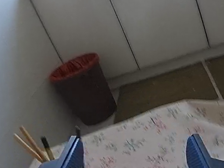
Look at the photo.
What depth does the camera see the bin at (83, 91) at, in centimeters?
103.6 cm
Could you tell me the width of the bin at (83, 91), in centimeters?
22.8 cm
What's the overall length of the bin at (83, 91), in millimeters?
366 mm
